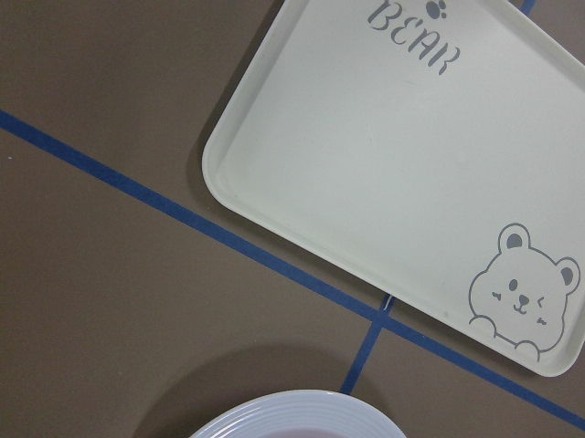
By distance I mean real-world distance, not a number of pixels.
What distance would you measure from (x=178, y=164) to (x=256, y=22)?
0.119 meters

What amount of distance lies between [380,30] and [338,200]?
0.457ft

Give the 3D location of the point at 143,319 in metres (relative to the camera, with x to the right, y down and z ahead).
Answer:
(-0.102, 0.067, 0.291)

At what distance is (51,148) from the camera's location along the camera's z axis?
27.4cm

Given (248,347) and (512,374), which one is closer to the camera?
(248,347)

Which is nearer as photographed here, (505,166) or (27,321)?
(27,321)

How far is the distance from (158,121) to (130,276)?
0.108 metres

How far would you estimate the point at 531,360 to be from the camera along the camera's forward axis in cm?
38.2

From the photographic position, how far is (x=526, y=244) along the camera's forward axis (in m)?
0.379

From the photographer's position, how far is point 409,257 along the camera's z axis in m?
0.345

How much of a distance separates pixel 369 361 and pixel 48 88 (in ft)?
0.994

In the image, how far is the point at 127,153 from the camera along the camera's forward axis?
0.287m

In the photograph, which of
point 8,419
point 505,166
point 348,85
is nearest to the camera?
point 8,419

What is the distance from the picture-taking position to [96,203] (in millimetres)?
282

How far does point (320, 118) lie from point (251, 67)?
6.3cm

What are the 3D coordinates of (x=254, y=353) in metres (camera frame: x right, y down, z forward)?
(-0.028, 0.097, 0.313)

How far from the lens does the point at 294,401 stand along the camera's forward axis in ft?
0.937

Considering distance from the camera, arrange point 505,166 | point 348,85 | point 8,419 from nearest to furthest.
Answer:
point 8,419 → point 348,85 → point 505,166

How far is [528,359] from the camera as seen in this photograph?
38.1 centimetres

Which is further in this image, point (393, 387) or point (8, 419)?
point (393, 387)

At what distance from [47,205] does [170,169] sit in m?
0.081

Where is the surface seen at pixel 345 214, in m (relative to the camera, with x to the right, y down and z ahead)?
(0.040, -0.005, 0.329)

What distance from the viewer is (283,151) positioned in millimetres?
314
